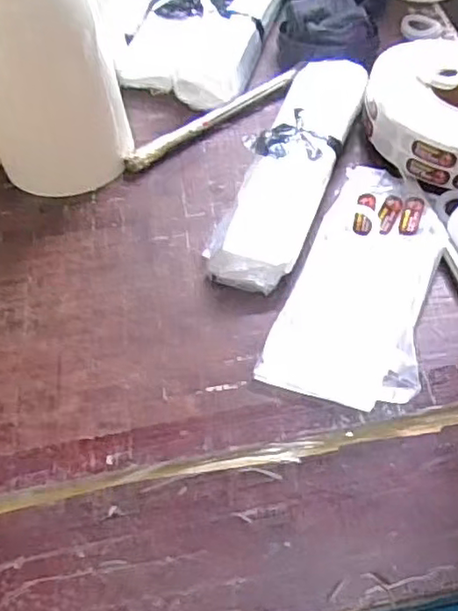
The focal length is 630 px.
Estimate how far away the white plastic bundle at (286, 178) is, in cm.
65.9
